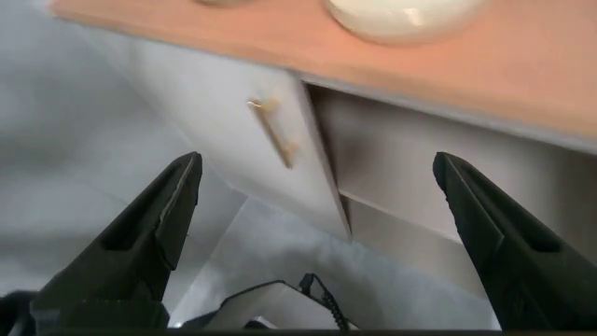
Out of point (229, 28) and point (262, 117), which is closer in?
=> point (229, 28)
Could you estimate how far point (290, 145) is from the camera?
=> about 46.9 centimeters
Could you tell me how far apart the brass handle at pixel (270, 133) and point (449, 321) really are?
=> about 70.0 centimeters
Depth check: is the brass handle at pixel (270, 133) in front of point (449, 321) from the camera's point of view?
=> yes
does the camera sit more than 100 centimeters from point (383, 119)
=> no
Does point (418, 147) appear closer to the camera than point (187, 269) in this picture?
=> yes
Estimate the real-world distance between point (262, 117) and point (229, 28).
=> about 12.8 centimeters
